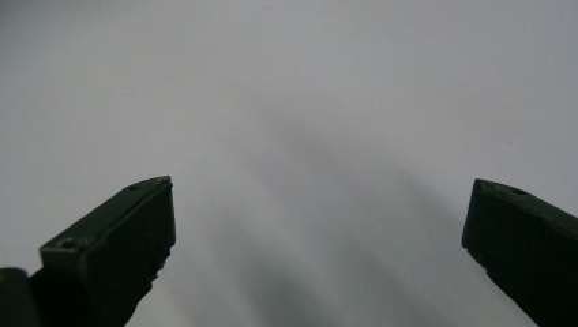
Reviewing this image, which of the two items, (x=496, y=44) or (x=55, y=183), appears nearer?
(x=55, y=183)

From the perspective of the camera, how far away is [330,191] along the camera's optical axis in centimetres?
14.3

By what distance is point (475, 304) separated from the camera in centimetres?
11.4

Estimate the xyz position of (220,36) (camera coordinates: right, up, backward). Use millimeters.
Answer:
(-50, 92, -214)

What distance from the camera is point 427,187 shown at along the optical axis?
141 millimetres

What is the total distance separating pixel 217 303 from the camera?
0.393 ft

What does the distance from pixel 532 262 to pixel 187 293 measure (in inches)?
4.59

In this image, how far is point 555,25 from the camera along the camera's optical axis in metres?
0.197

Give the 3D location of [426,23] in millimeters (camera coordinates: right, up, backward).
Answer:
(97, 99, -208)

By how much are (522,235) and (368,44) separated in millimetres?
163

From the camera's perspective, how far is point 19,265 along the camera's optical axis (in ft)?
0.424

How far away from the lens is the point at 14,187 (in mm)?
156

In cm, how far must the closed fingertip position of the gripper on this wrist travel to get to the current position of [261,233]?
4.0

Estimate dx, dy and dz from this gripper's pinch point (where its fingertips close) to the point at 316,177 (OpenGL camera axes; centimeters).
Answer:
(0.5, -0.1, -3.5)

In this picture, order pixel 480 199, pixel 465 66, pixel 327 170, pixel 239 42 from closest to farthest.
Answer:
pixel 480 199 → pixel 327 170 → pixel 465 66 → pixel 239 42

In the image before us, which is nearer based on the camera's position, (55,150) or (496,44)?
(55,150)

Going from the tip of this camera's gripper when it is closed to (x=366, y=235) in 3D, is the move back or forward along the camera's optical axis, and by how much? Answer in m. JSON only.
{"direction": "forward", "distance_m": 0.018}

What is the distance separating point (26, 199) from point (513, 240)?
206mm

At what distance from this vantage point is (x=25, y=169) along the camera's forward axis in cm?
16.2

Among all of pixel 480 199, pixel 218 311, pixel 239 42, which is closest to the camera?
pixel 480 199

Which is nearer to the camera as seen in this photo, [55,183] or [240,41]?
[55,183]

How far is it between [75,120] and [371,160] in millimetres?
175

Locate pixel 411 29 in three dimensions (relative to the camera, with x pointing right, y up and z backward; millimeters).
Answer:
(85, 94, -206)

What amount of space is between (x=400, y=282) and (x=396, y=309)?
0.035ft

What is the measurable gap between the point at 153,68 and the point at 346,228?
6.45 inches

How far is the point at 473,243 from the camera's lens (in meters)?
0.085

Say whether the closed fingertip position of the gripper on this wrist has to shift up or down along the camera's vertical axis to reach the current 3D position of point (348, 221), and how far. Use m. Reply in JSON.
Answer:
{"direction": "down", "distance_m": 0.020}
